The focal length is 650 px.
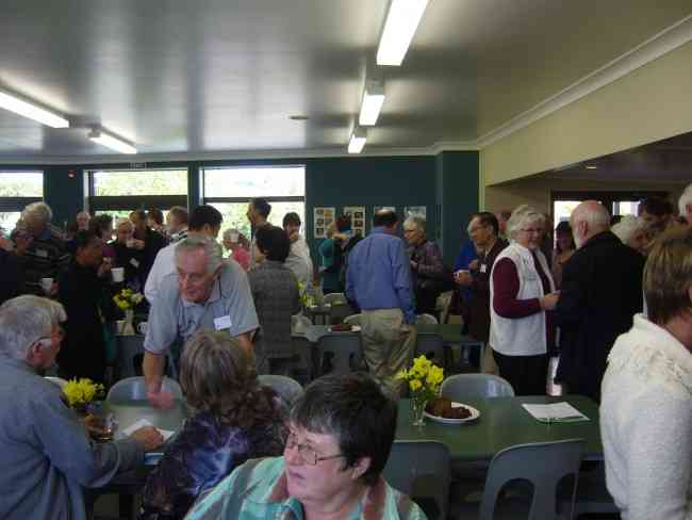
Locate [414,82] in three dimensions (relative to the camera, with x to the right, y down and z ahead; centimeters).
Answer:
(72, -185, 675)

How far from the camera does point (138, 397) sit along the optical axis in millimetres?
3658

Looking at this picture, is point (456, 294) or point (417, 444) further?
point (456, 294)

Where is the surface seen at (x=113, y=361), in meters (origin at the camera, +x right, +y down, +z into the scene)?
(-1.86, 0.81, 5.17)

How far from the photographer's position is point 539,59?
18.8 feet

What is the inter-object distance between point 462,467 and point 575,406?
69 cm

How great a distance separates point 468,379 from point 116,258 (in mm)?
4540

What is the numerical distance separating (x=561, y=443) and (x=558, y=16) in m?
3.32

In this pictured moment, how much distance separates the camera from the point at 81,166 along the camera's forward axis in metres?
13.5

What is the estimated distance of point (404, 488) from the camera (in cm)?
243

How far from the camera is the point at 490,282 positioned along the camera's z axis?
14.6ft

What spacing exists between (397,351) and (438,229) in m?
7.54

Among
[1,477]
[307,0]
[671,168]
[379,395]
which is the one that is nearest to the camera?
[379,395]

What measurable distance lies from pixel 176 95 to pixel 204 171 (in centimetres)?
629

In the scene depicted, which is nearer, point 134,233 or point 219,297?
point 219,297

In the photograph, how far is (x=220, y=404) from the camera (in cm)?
217

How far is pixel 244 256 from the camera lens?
654cm

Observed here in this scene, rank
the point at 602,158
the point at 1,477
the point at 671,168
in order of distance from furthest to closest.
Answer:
the point at 671,168, the point at 602,158, the point at 1,477

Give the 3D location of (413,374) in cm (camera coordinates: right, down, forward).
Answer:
(31, 53, 298)

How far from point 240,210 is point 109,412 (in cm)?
1061

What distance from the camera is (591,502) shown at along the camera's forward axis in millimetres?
2777

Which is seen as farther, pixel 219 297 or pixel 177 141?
pixel 177 141

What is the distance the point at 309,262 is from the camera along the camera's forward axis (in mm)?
7469
